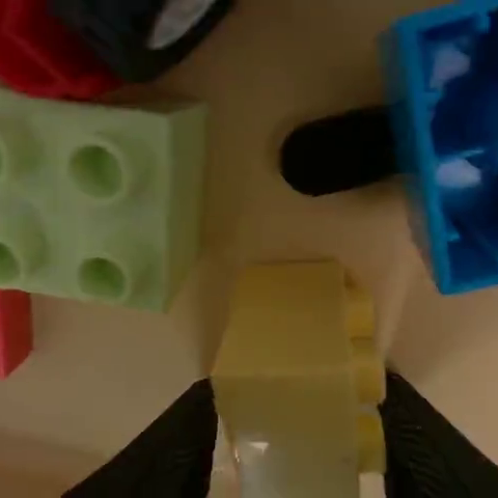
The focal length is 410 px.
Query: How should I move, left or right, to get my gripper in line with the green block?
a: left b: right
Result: a
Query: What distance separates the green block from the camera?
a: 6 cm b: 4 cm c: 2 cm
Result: a
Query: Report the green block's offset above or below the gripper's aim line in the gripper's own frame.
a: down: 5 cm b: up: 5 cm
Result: b
